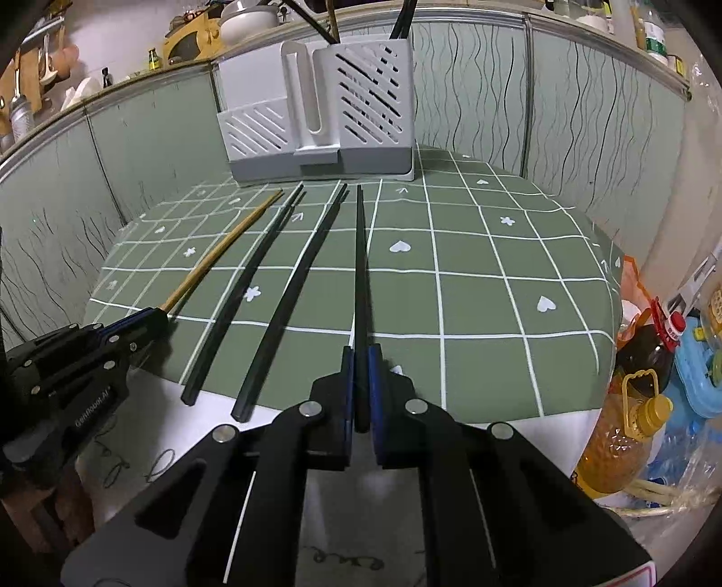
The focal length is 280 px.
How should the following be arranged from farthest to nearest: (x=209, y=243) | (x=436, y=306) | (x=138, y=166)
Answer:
(x=138, y=166) > (x=209, y=243) > (x=436, y=306)

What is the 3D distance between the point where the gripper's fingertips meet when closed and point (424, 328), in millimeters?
42

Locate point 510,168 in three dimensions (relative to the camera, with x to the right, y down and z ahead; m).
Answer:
(0.340, -0.269, 0.513)

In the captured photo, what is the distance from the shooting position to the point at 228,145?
0.30 m

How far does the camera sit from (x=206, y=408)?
119 millimetres

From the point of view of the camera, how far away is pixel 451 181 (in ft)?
0.96

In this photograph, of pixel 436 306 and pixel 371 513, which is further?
pixel 436 306

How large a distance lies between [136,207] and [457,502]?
873 millimetres

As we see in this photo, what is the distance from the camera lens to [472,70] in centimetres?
40.3

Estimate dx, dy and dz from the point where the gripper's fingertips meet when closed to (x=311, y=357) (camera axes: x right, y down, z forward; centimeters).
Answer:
(-2.6, -0.1, 1.1)

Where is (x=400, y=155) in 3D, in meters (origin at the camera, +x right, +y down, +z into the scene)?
(0.046, -0.145, 0.275)

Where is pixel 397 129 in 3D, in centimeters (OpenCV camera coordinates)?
(4.2, -16.7, 25.6)

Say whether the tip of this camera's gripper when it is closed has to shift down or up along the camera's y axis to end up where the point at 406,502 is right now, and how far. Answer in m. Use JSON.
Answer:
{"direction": "down", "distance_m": 0.047}

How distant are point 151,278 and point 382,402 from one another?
0.24 metres

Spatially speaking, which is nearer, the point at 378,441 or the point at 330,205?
the point at 378,441

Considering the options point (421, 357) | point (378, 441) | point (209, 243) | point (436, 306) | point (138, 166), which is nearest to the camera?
point (378, 441)

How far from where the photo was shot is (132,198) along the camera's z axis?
1.794 ft

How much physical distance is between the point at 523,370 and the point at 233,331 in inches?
6.49

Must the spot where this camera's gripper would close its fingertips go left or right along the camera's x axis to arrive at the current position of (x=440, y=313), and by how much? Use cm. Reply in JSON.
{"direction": "right", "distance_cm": 4.6}

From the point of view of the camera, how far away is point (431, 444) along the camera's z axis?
0.208 feet

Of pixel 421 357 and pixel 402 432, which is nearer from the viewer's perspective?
pixel 402 432

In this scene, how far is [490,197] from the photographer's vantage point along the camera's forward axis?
0.838 ft

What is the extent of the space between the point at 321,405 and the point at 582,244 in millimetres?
239

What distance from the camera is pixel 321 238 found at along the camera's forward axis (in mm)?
217

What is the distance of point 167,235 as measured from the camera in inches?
10.53

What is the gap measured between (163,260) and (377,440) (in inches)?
10.42

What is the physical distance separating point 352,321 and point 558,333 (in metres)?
0.12
